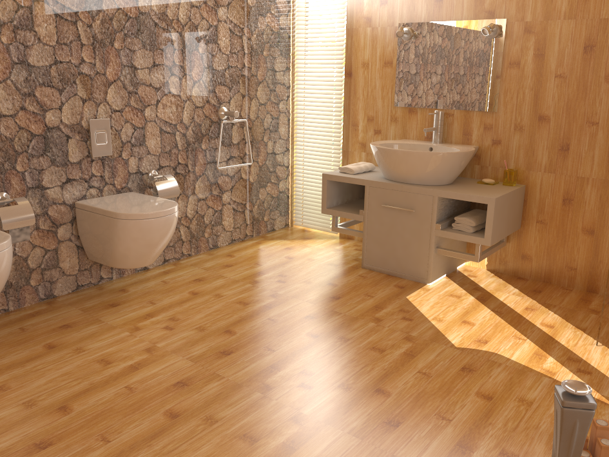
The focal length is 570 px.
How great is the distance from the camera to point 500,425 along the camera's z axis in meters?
2.01

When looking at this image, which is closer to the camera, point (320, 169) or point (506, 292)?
point (506, 292)

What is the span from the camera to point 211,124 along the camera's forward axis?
146 inches

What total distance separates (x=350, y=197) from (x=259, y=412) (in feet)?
6.95

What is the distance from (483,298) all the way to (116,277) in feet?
6.90

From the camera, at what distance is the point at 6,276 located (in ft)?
7.90

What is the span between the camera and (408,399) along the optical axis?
2.16 metres

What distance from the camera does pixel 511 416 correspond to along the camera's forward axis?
2.07m

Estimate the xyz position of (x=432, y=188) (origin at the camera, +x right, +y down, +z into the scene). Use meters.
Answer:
(0.73, -0.23, 3.24)

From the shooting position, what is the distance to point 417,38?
3621 mm

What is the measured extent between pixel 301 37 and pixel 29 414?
3.12 m

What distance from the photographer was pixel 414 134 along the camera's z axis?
3768 millimetres

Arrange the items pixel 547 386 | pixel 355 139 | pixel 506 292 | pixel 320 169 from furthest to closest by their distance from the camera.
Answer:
1. pixel 320 169
2. pixel 355 139
3. pixel 506 292
4. pixel 547 386

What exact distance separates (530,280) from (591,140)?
2.91ft

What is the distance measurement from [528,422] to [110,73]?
262 cm

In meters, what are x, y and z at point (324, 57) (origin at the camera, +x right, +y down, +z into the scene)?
(0.14, -1.22, 4.10)

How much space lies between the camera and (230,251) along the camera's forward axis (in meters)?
3.93

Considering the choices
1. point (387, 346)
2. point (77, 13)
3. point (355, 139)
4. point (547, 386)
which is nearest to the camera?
point (547, 386)

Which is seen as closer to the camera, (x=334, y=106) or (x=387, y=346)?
(x=387, y=346)

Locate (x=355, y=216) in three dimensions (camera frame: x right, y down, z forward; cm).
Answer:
(32, -8, 359)

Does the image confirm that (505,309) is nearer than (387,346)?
No

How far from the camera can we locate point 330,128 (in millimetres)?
4163

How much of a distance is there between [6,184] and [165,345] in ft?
3.64
